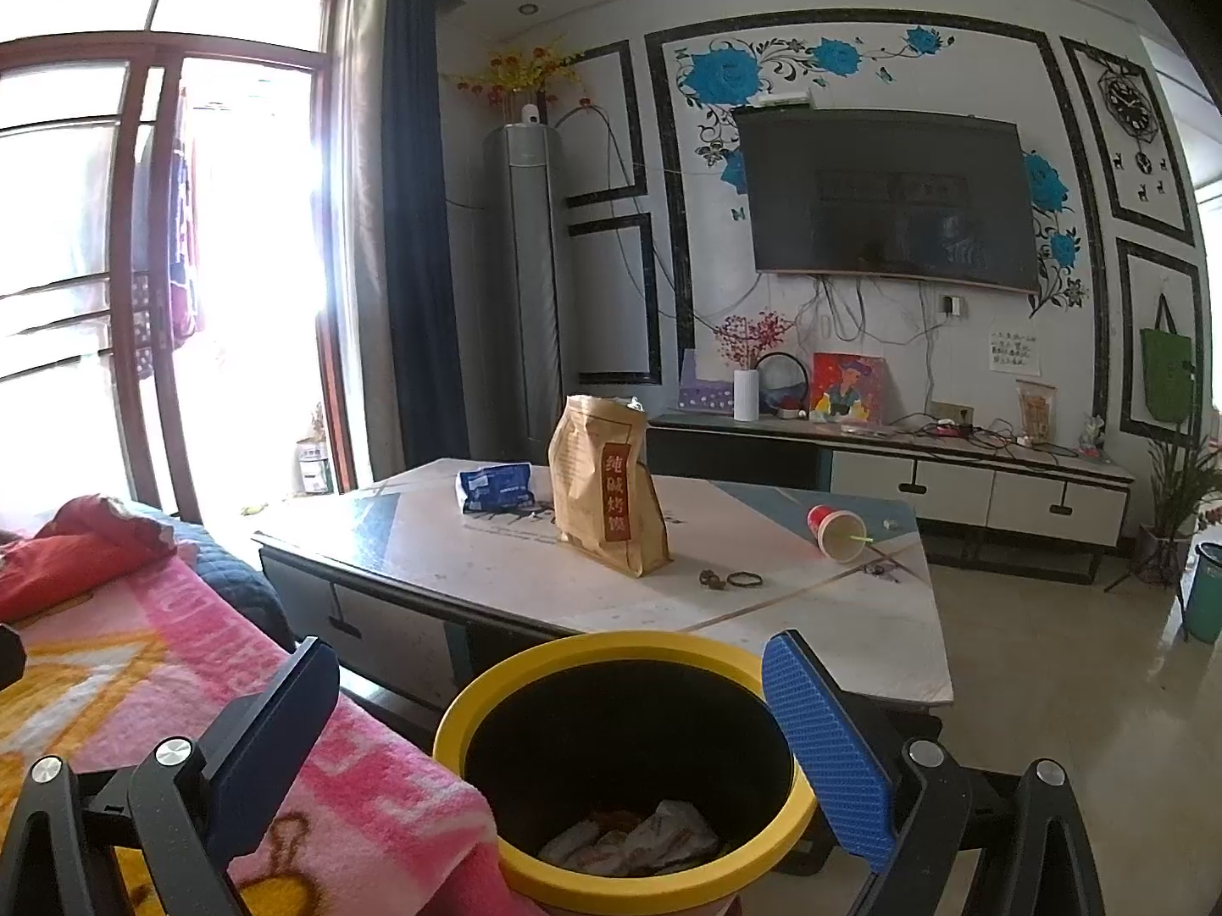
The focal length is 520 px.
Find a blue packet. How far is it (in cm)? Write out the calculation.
Location: (496, 487)
Opposite edges: (458, 493), (528, 485)
Apparent size = sqrt((528 - 458)^2 + (493 - 485)^2) = 70 px
True size: about 15.0 cm
Depth = focal length * true size / apparent size = 520 * 15.0 / 70 = 111.4 cm
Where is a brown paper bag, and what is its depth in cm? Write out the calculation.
Location: (608, 498)
Opposite edges: (588, 395), (618, 568)
Apparent size = sqrt((618 - 588)^2 + (568 - 395)^2) = 176 px
True size: about 25.9 cm
Depth = focal length * true size / apparent size = 520 * 25.9 / 176 = 76.5 cm
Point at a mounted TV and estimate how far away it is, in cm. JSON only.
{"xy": [884, 202], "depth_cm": 146.4}
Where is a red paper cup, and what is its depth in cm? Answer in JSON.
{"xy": [837, 530], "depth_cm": 71.7}
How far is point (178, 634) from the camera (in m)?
0.377
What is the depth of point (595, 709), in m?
0.453
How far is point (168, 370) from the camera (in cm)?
141.1
